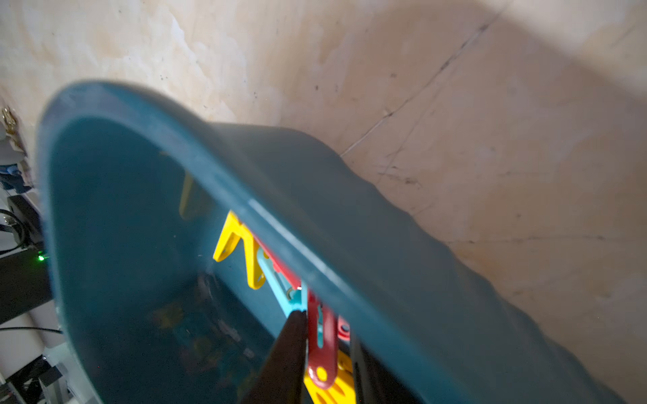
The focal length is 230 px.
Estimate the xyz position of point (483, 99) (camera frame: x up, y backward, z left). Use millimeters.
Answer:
(29, -70, -49)

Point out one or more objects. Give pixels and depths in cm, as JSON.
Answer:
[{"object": "red clothespin", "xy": [322, 364], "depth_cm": 8.6}]

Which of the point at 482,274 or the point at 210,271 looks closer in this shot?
the point at 482,274

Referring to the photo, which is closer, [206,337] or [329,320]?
[329,320]

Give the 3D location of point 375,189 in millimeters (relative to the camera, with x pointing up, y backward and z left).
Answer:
(4, -90, -20)

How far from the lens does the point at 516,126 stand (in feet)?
0.224

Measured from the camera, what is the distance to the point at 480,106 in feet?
0.231

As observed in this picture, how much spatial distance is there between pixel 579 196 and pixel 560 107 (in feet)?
0.082

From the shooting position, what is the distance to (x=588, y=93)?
0.197 feet

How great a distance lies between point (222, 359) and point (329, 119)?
147 millimetres

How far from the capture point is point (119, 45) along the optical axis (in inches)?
5.26

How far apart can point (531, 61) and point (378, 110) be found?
0.142 ft

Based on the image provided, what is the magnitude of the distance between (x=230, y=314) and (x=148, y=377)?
0.153ft

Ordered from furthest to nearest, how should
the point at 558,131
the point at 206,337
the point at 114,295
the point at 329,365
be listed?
the point at 206,337
the point at 114,295
the point at 329,365
the point at 558,131

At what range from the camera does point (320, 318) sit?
0.277ft

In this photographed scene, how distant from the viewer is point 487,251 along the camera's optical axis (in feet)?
0.266

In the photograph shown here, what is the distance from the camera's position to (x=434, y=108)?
0.249ft

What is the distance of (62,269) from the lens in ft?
0.270
